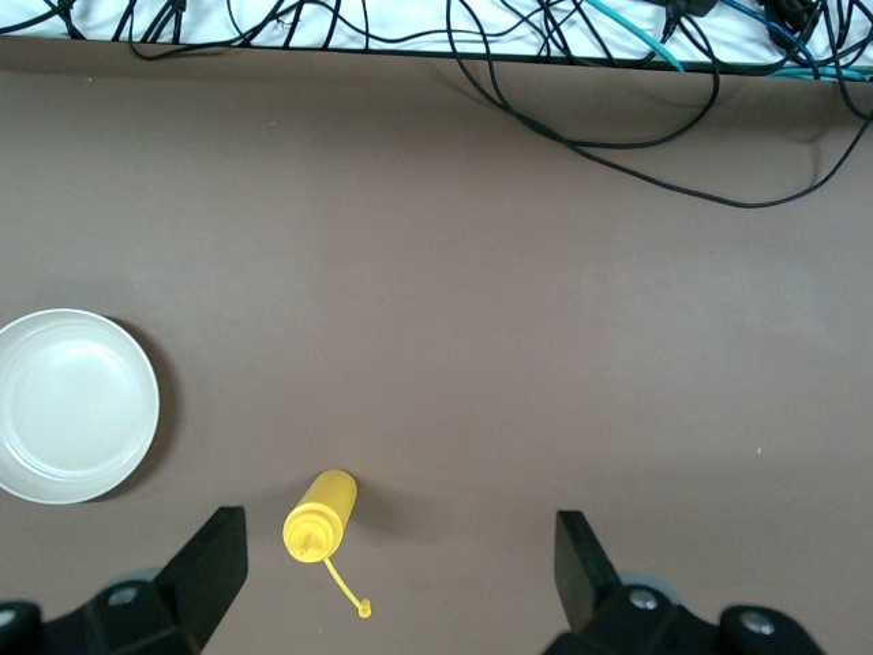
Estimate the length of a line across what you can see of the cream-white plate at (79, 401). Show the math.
True size ≈ 19.7 cm
Edge pixels: (79, 310), (79, 501)
Size in the image = 501 − 310 = 191 px
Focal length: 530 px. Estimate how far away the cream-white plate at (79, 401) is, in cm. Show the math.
Distance from the camera = focal length × true size ÷ size in the image = 530 × 19.7 ÷ 191 = 54.7 cm
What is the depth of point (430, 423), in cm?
56.8
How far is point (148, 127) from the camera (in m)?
0.574
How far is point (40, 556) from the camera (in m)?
0.552
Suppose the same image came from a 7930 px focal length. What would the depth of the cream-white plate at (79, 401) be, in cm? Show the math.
Distance from the camera = focal length × true size ÷ size in the image = 7930 × 19.7 ÷ 191 = 817.9 cm
